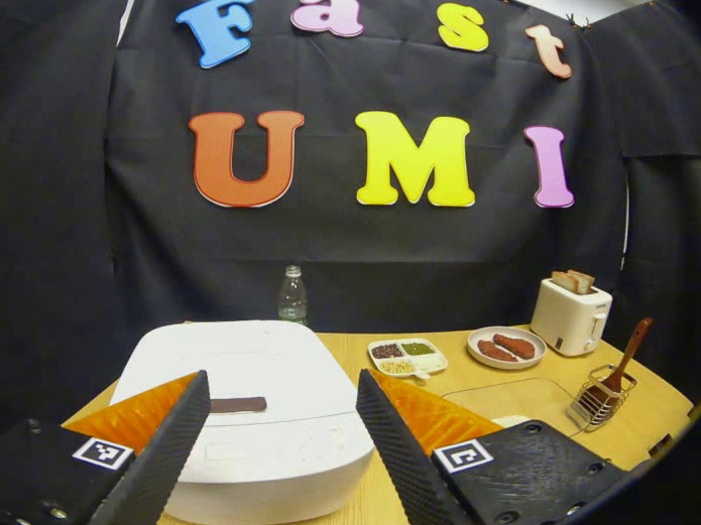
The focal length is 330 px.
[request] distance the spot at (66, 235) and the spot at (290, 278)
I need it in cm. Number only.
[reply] 58.4
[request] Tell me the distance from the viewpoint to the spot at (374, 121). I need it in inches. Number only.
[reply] 29.4
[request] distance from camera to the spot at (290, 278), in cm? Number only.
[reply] 61.6
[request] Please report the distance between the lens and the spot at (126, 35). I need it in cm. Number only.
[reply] 55.9
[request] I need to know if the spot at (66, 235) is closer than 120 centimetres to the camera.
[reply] Yes
